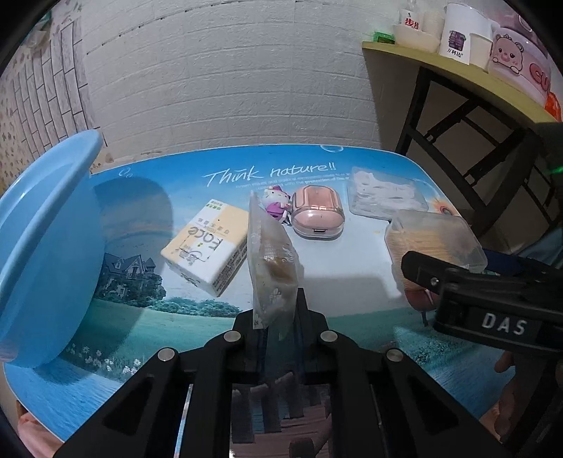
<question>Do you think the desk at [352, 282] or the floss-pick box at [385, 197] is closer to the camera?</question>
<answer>the desk</answer>
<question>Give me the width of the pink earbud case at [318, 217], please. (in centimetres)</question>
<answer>4 centimetres or so.</answer>
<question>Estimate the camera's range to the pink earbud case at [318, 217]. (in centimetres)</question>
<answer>I'd say 15 centimetres.</answer>
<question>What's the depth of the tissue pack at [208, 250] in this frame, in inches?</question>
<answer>5 inches.</answer>
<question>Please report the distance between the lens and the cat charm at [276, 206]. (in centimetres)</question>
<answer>That's 17 centimetres.</answer>
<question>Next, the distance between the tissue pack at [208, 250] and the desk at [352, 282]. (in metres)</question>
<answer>Just about 0.10 metres.</answer>
